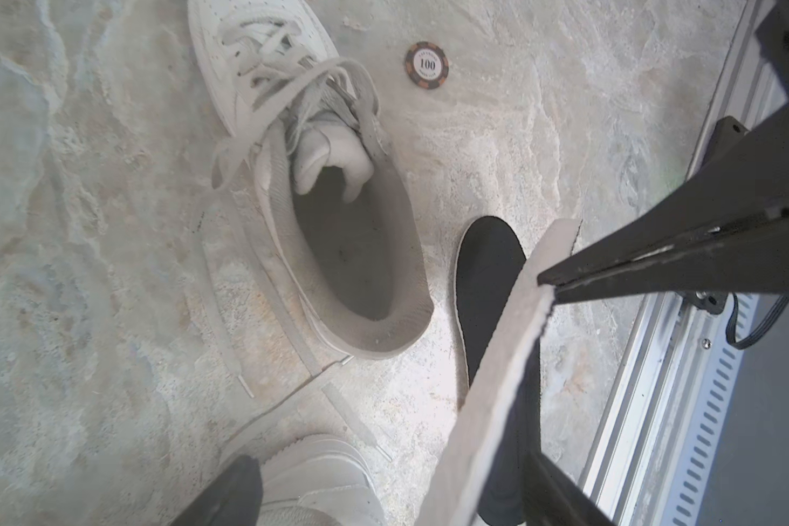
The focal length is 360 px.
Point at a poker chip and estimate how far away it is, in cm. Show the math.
Position in the image: (426, 63)
Endpoints: (415, 44), (438, 87)
Apparent span = √((438 - 415)² + (87 - 44)²) = 49 px
True span ≈ 4.0 cm
Depth = focal length × true span / apparent span = 360 × 4.0 / 49 = 29.4 cm
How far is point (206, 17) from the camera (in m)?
0.222
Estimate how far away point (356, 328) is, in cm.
17.8
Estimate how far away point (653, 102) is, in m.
0.385
